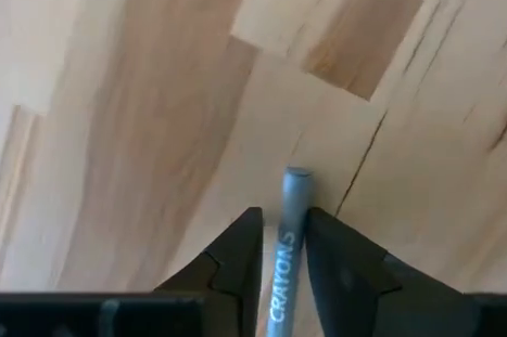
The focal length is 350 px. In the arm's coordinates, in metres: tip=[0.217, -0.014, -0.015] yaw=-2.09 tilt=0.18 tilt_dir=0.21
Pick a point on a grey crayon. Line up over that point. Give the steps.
Grey crayon: at (296, 188)
Where the gripper would land: (289, 225)
Offset right in the image ≈ 0.001 m
Offset up in the image ≈ 0.014 m
Image right, in the arm's axes = (cos(yaw), sin(yaw)) = (cos(-2.09), sin(-2.09)) = (-0.496, -0.868)
Image up, in the arm's axes = (-sin(yaw), cos(yaw)) = (0.868, -0.496)
Move = offset right * image right + offset up * image up = 0.001 * (-0.496, -0.868) + 0.014 * (0.868, -0.496) = (0.012, -0.008) m
Goal = tip + move = (0.217, -0.014) + (0.012, -0.008) = (0.229, -0.022) m
Distance to move = sqrt(0.012^2 + (-0.008)^2) = 0.014 m
Lined up before the move (within 0.02 m)? 0.014 < 0.02, so yes
